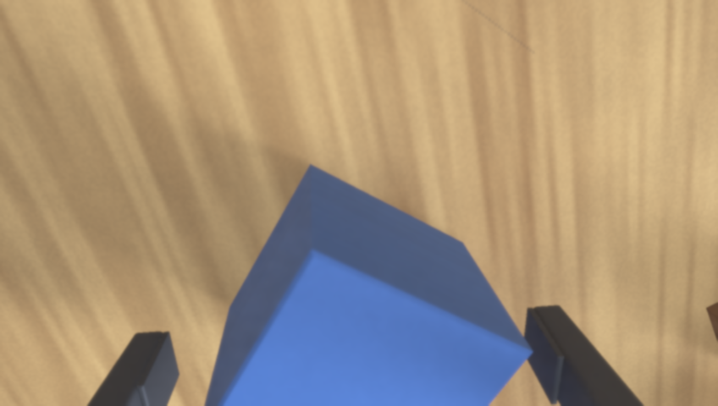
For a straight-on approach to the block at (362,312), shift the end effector 0 inches right and 1 inch up.
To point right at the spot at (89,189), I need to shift 2 inches left and 1 inch up.
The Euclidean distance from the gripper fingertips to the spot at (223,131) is 2 inches.
